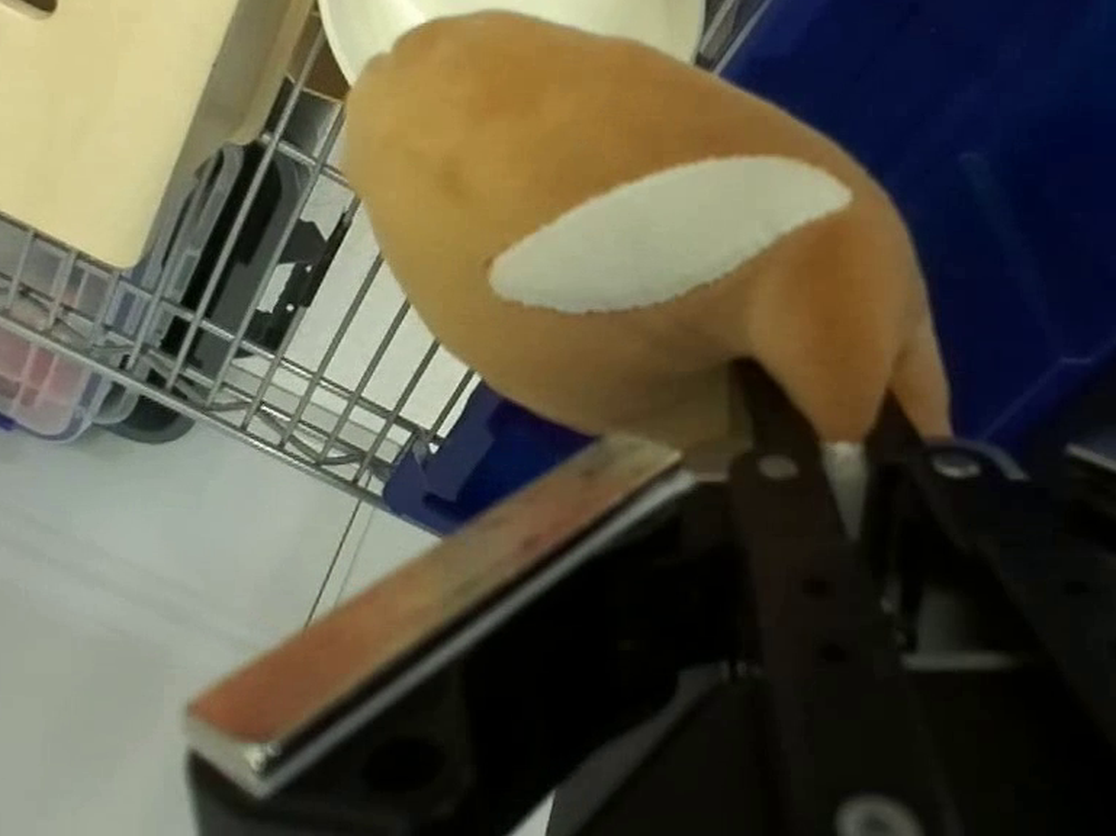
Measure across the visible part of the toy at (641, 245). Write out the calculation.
Actual span ~ 9.2 cm
Endpoints: (343, 166), (932, 322)
Span in the image = sqrt((932 - 343)**2 + (322 - 166)**2) = 609 px
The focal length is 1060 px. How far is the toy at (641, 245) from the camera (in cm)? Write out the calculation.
Distance = focal length * actual span / span in the image = 1060 * 9.2 / 609 = 16.0 cm
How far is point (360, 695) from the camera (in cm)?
8.9
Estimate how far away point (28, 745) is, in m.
0.945
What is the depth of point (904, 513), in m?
0.128
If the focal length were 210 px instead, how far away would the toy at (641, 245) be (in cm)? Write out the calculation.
Distance = focal length * actual span / span in the image = 210 * 9.2 / 609 = 3.2 cm
